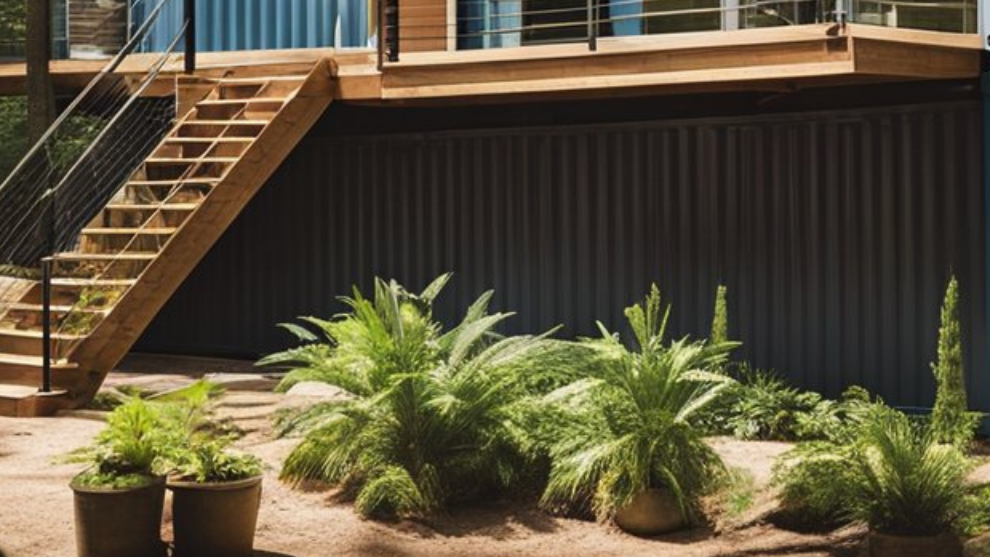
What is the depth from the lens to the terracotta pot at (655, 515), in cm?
837.5
